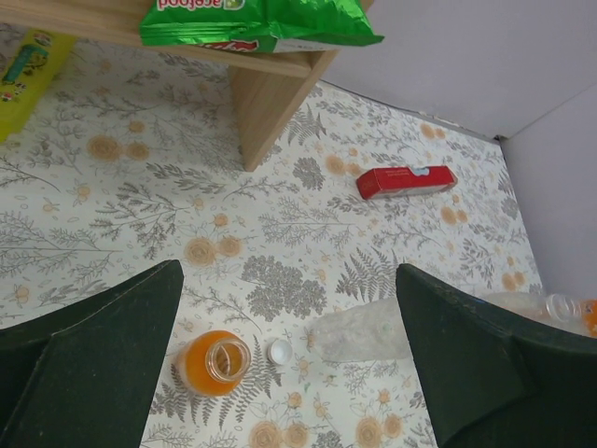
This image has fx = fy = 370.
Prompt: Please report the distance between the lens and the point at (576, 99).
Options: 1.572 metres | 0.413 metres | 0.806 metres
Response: 0.806 metres

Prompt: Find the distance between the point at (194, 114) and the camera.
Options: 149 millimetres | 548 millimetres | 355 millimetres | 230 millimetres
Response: 548 millimetres

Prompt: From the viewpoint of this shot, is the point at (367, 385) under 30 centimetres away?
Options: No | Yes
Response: No

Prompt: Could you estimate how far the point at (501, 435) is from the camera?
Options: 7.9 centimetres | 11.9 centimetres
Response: 7.9 centimetres

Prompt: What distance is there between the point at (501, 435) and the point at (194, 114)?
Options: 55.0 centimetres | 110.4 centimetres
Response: 55.0 centimetres

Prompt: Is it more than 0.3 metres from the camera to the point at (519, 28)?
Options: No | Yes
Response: Yes

